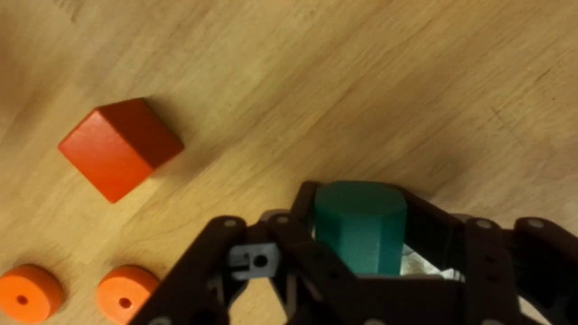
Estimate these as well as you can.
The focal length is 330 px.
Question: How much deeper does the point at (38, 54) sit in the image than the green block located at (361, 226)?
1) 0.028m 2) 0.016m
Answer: 1) 0.028m

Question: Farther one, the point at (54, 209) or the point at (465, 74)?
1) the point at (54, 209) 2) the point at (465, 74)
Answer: 1) the point at (54, 209)

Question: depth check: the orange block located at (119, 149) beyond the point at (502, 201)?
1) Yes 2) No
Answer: 2) No

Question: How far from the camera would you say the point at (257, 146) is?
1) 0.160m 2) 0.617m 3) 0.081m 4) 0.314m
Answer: 1) 0.160m

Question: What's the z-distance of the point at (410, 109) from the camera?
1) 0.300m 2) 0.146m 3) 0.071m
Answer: 2) 0.146m

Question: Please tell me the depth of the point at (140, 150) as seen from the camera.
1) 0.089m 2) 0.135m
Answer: 2) 0.135m

